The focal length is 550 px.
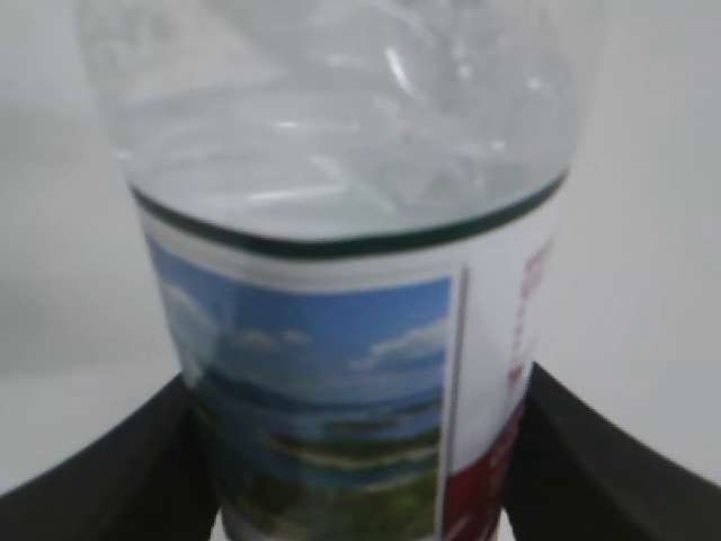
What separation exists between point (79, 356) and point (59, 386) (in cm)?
1.7

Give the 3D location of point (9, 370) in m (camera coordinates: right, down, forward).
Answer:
(-0.152, 0.052, 0.240)

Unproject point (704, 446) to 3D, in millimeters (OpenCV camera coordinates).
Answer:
(214, 123, 349)

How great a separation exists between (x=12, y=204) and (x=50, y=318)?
6.4cm

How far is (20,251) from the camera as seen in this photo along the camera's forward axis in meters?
0.272

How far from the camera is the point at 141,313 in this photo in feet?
0.966

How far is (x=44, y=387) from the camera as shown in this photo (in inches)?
9.66

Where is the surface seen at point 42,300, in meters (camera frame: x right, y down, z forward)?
(-0.153, 0.024, 0.266)

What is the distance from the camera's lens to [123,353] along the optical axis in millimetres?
278

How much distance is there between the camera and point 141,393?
272 millimetres

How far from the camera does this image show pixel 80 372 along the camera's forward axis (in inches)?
10.18

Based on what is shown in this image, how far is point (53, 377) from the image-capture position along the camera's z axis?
0.820 feet

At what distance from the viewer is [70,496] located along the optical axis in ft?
0.213

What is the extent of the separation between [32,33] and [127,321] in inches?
6.52

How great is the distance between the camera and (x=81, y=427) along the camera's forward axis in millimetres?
246

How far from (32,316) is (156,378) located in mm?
64
